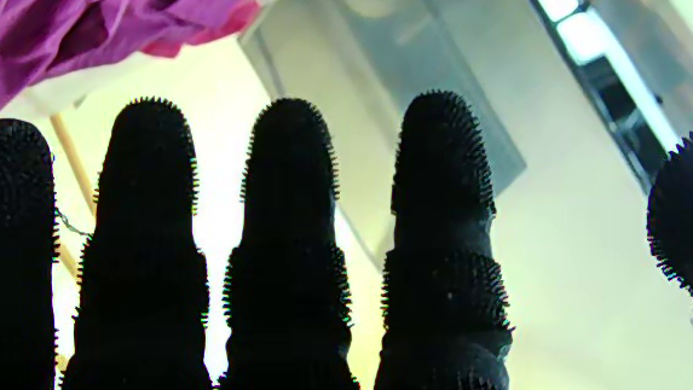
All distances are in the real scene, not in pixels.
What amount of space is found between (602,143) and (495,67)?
0.828 ft

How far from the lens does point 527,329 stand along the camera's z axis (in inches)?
38.15

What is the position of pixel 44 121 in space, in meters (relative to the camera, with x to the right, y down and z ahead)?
(-0.294, -0.071, 0.614)

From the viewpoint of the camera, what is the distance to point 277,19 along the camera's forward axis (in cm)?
80.8

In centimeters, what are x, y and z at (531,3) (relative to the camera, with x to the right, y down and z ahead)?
(30.9, -32.5, 111.6)

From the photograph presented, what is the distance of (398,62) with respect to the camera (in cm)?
92.2

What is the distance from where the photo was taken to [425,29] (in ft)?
3.155

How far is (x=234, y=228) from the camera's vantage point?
0.729 metres

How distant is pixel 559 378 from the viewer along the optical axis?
3.217ft

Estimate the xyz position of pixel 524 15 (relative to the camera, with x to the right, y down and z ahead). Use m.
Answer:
(0.293, -0.301, 1.104)

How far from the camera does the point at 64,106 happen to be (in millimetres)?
613

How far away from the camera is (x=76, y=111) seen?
0.642 meters

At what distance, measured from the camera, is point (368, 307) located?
822 mm

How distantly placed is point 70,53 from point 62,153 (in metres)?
0.295

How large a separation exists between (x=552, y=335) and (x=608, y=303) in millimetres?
143

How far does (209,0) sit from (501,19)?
70.6cm
